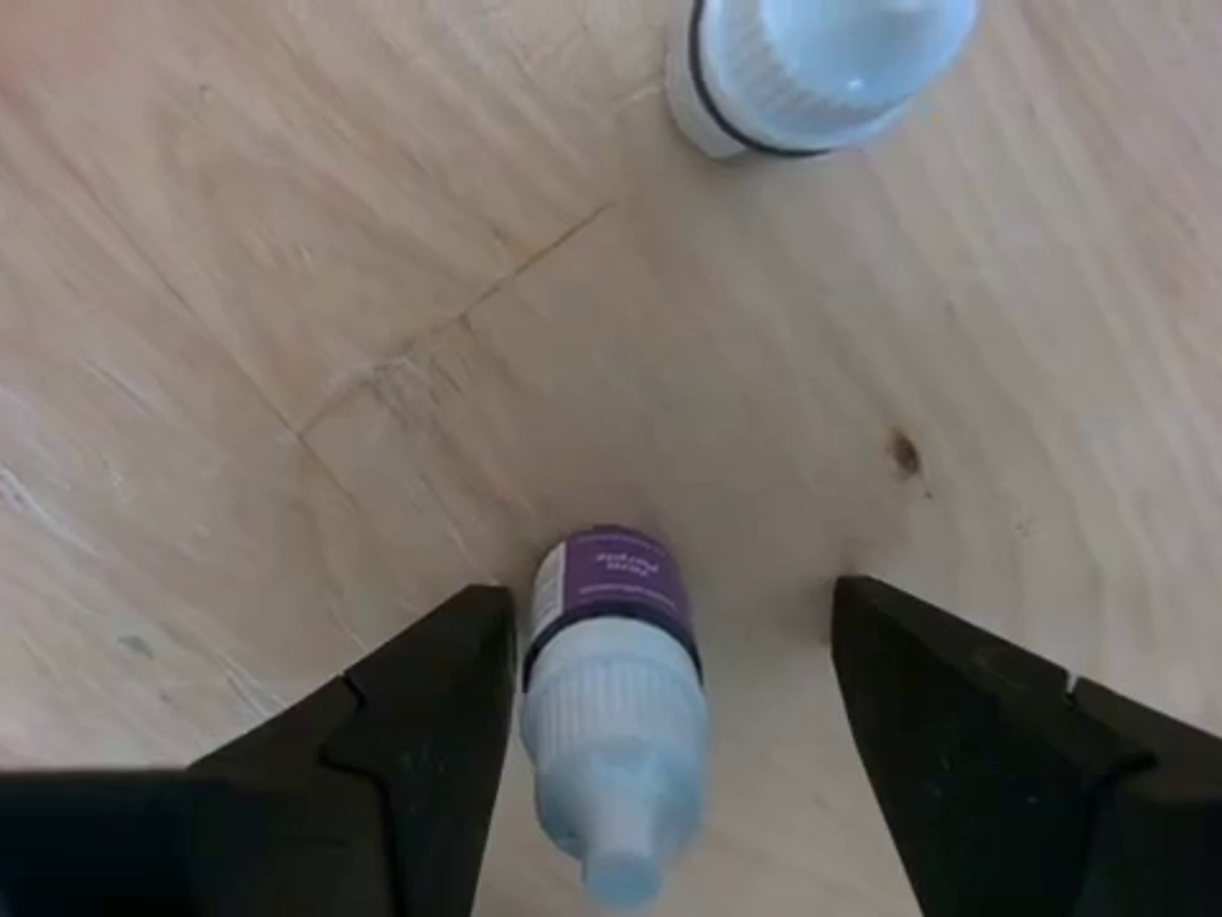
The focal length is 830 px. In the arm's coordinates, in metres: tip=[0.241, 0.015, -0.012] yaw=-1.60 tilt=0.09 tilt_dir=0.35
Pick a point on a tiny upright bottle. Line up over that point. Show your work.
Tiny upright bottle: pixel (607, 689)
Going straight down, the gripper lands at: (674, 602)
Error right in the picture ≈ -0.008 m
Error up in the picture ≈ 0.004 m
Picture right, in the arm's axes = (cos(yaw), sin(yaw)) = (cos(-1.60), sin(-1.60)) = (-0.029, -1.000)
Picture up, in the arm's axes = (-sin(yaw), cos(yaw)) = (1.000, -0.029)
Move = error right * picture right + error up * picture up = -0.008 * (-0.029, -1.000) + 0.004 * (1.000, -0.029) = (0.004, 0.008) m
Target = tip + move = (0.241, 0.015) + (0.004, 0.008) = (0.245, 0.023) m
Distance to move = sqrt(0.004^2 + 0.008^2) = 0.009 m
Lined up already (within 0.02 m)? 0.009 < 0.02, so yes
